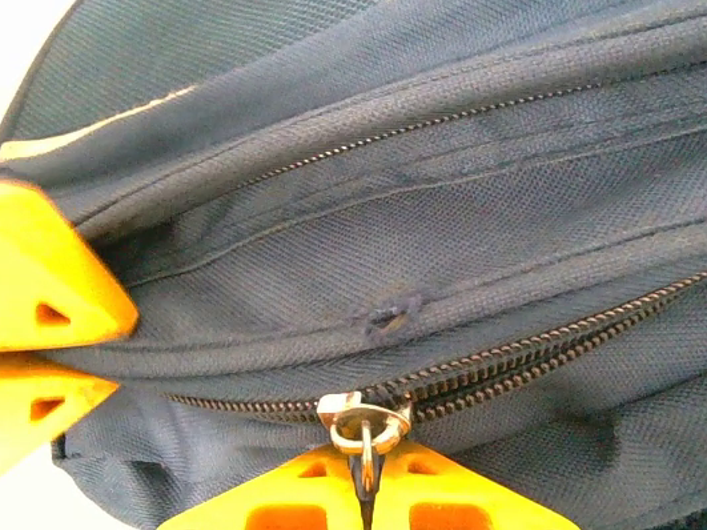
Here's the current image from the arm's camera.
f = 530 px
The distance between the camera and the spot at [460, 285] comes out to 0.09 meters.
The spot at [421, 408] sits 0.09 meters from the camera.
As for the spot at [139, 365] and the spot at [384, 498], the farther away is the spot at [139, 365].
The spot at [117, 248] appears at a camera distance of 0.11 meters.
